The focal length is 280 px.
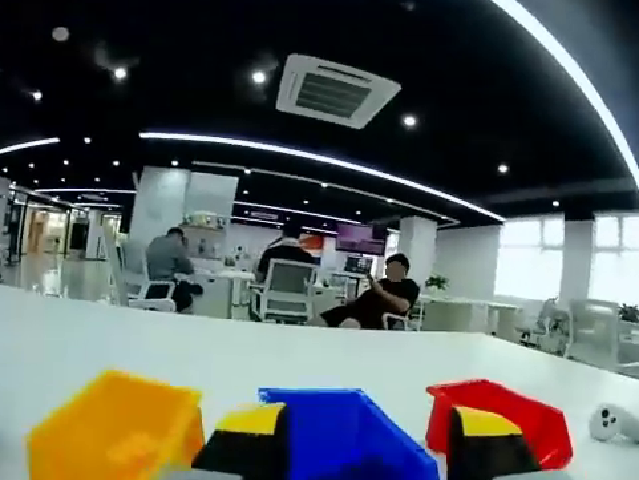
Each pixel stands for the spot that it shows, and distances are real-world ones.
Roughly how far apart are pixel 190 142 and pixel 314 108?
7.825 feet

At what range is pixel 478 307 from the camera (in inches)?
143.22

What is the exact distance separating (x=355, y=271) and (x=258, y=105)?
7.547ft

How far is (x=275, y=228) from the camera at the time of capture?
5.581m

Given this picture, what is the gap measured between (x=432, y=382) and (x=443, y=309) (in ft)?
12.905

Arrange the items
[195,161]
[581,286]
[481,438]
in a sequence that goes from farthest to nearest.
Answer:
[195,161]
[581,286]
[481,438]

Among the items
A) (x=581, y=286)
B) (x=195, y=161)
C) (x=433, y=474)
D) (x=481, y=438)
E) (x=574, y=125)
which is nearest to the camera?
(x=481, y=438)

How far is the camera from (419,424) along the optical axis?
0.318 meters

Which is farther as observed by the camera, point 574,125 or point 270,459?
point 574,125

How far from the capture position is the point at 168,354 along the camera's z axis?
473 millimetres

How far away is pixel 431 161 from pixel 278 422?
4.091m

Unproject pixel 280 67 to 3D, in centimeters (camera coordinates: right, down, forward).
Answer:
(-40.4, -159.0, 220.5)

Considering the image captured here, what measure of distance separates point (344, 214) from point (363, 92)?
383.9 centimetres

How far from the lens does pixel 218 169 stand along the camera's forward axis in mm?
4788

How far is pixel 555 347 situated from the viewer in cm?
270.7

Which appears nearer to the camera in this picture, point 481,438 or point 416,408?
point 481,438

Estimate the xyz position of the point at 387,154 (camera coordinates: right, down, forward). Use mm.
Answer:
(918, -1225, 3771)

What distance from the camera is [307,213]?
222.72 inches

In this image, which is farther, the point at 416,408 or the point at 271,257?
the point at 271,257

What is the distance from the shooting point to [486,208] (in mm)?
4657

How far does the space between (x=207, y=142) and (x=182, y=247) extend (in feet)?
6.738

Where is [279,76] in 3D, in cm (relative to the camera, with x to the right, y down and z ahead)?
(-42.9, -157.0, 234.2)

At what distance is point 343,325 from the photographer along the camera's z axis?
2.071 m
